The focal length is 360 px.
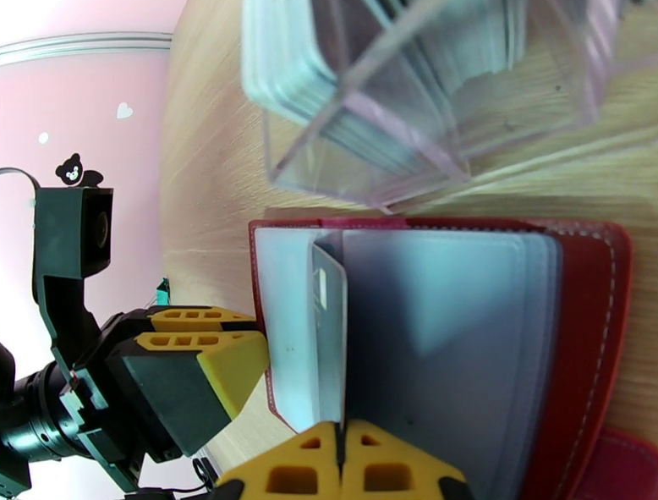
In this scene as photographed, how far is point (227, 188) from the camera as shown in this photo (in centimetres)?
22.8

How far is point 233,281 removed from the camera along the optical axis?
22.6 centimetres

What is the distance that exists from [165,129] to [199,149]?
0.27 metres

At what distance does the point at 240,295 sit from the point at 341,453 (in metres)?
0.16

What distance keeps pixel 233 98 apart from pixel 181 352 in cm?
16.5

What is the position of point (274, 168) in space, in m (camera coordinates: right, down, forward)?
(-0.024, -0.036, 0.156)

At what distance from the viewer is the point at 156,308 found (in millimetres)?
190

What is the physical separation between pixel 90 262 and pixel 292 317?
3.91 inches

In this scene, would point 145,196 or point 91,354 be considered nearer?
point 91,354

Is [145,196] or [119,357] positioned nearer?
[119,357]

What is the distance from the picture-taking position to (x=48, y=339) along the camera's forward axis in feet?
1.59

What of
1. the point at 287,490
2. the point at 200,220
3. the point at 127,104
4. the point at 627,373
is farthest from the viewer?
the point at 127,104

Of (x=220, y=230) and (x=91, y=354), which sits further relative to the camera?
(x=220, y=230)

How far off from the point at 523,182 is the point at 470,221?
0.02m

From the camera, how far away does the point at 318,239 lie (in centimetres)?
12.4

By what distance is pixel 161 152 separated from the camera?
53.0 cm

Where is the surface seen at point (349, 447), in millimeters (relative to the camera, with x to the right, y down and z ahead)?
(5, 45, 72)

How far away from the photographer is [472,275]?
0.07 metres

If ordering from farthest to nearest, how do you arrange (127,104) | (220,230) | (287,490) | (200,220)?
(127,104) → (200,220) → (220,230) → (287,490)

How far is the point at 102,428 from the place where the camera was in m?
0.11

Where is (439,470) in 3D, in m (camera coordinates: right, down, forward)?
(0.023, 0.046, 0.061)

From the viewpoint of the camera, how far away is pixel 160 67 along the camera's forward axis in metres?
0.58

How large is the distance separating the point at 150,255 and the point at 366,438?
0.62 metres
